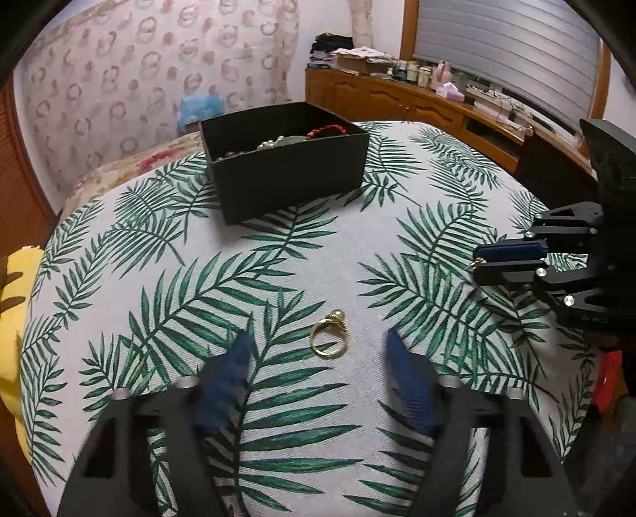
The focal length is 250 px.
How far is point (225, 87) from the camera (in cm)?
145.7
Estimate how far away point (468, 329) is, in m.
0.133
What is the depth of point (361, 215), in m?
0.195
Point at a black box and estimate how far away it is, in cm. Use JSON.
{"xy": [254, 183], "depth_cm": 16.4}
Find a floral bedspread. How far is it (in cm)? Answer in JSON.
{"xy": [146, 286], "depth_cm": 14.5}
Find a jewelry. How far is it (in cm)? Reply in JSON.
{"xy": [336, 318], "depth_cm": 12.8}
